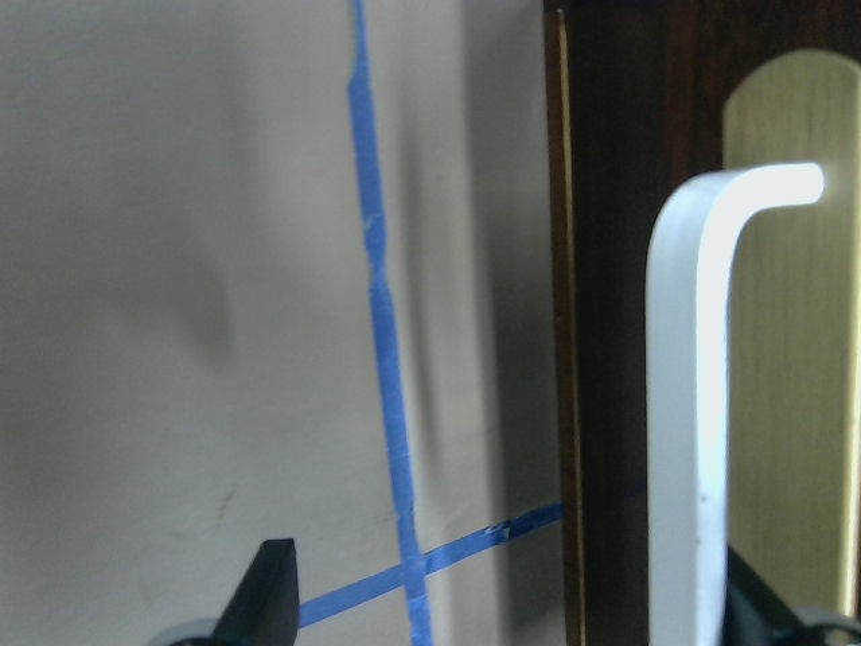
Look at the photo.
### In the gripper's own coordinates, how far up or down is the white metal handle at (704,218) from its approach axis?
8.3 centimeters up.

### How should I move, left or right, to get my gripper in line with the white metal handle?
Right.

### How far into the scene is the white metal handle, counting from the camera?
Approximately 13.1 centimeters.

